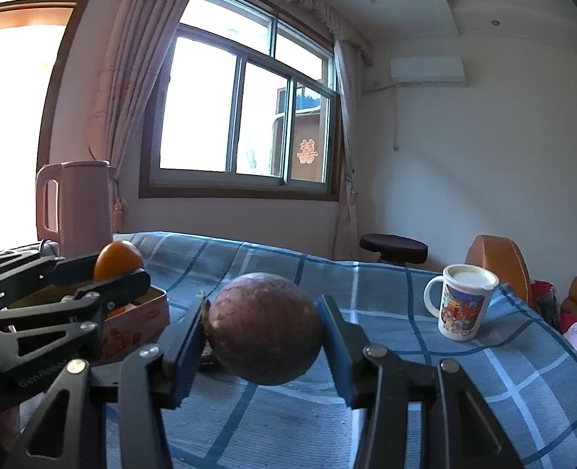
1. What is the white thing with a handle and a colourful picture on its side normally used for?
It is normally used for drinking beverages such as tea or coffee.
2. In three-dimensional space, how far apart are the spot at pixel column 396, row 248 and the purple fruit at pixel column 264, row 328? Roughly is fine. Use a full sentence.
The spot at pixel column 396, row 248 and the purple fruit at pixel column 264, row 328 are 2.1 m apart.
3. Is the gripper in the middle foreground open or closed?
Closed around a round object
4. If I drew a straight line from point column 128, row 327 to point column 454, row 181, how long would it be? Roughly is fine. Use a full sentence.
The distance of point column 128, row 327 from point column 454, row 181 is about 2.6 m.
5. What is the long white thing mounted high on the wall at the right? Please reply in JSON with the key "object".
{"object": "air conditioner"}
